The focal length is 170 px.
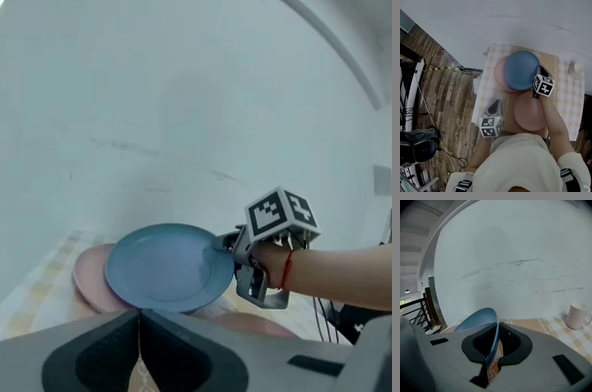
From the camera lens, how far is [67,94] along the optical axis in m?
0.38

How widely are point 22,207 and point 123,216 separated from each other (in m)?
0.34

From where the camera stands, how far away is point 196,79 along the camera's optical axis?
51.8cm

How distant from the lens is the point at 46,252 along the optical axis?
37.4cm

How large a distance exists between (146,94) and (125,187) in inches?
11.22

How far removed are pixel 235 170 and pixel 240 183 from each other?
5.1cm

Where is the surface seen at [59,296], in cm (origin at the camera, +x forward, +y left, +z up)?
(16.8, 19.9, -15.2)

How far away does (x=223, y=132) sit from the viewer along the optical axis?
571 mm

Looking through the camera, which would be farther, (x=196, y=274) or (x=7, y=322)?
(x=196, y=274)

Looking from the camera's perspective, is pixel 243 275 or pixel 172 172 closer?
pixel 243 275

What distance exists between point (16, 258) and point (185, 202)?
0.63 meters

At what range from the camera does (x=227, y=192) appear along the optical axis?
59.9cm

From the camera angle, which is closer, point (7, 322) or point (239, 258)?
point (7, 322)

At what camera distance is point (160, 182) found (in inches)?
19.99

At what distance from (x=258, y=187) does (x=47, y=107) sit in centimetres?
73.8

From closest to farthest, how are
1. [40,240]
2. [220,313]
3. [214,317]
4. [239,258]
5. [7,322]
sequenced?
[7,322] → [239,258] → [214,317] → [220,313] → [40,240]

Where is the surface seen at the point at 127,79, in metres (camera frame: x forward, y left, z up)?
(0.441, 0.172, 0.355)

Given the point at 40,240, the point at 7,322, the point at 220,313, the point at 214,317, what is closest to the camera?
the point at 7,322

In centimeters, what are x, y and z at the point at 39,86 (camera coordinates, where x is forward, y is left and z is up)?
(33.4, 42.2, 36.8)

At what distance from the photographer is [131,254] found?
322 mm

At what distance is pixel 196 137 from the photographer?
53.7cm

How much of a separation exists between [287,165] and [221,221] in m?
0.36

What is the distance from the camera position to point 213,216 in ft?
1.94
